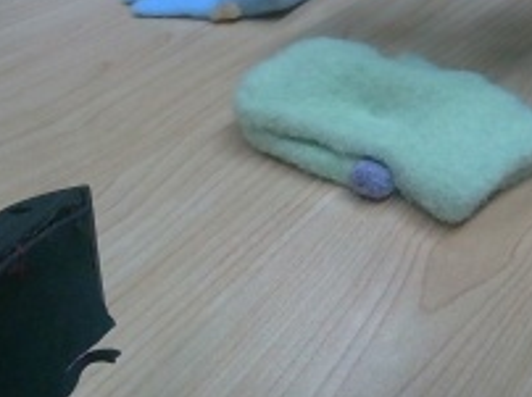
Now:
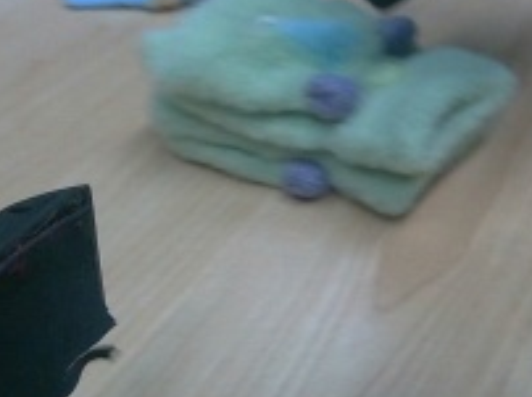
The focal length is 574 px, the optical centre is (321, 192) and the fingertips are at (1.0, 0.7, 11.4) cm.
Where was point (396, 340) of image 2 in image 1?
[440, 338]
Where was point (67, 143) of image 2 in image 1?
[133, 138]
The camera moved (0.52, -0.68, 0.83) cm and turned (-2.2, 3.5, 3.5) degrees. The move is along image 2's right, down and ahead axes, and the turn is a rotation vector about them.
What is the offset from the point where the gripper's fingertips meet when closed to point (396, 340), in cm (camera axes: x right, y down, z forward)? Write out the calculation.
In image 1: (440, 338)
Lens distortion: small
Without the rotation = (440, 338) rotated by (2.2, -3.5, -3.5) degrees = (411, 307)
Parallax in y = 307 − 340 = -33 px
Pixels from centre = 307 − 192 = 115 px
Depth = (focal length × move down − pixels from centre × move ahead) / parallax = (574 × (-0.68) − 115 × 0.83) / (-33) = (-390.32 − 95.45) / (-33) = -485.77 / (-33) = 14.7 cm
Right of the camera = (x − centre x) × depth / focal length = (396 − 321) × 14.7 / 574 = 1.9 cm
Down from the camera = (y − centre y) × depth / focal length = (340 − 192) × 14.7 / 574 = 3.8 cm
From the fingertips = (right, down, depth) − fingertips = (1.9, 3.8, 14.7) − (1.0, 0.7, 11.4) = (0.9, 3.1, 3.3) cm
Would closing now pinch that exact spot? no
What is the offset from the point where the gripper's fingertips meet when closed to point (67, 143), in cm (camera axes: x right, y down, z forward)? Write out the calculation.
In image 1: (133, 138)
Lens distortion: small
Without the rotation = (133, 138) rotated by (2.2, -3.5, -3.5) degrees = (89, 127)
Parallax in x = 89 − 67 = 22 px
Pixels from centre = 89 − 321 = -232 px
Depth = (focal length × move right − pixels from centre × move ahead) / parallax = (574 × 0.52 − (-232) × 0.83) / 22 = (298.48 − (-192.56)) / 22 = 491.04 / 22 = 22.3 cm
Right of the camera = (x − centre x) × depth / focal length = (67 − 321) × 22.3 / 574 = -9.9 cm
Down from the camera = (y − centre y) × depth / focal length = (143 − 192) × 22.3 / 574 = -1.9 cm
From the fingertips = (right, down, depth) − fingertips = (-9.9, -1.9, 22.3) − (1.0, 0.7, 11.4) = (-10.9, -2.6, 10.9) cm
Would closing now pinch that exact spot? no
